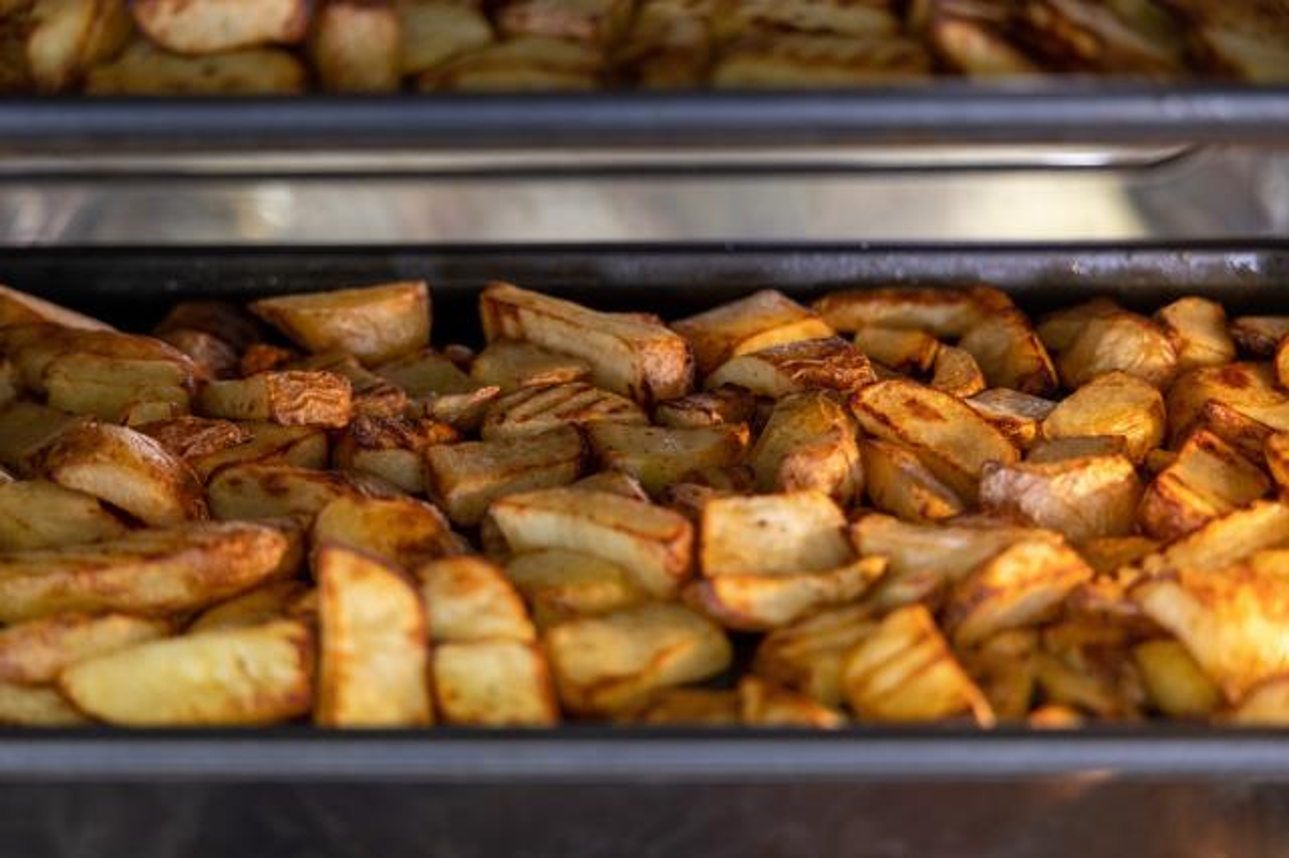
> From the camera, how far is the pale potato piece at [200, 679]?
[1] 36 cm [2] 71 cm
2
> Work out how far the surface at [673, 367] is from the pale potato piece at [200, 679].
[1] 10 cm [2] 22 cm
2
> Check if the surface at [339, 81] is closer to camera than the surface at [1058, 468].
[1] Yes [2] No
1
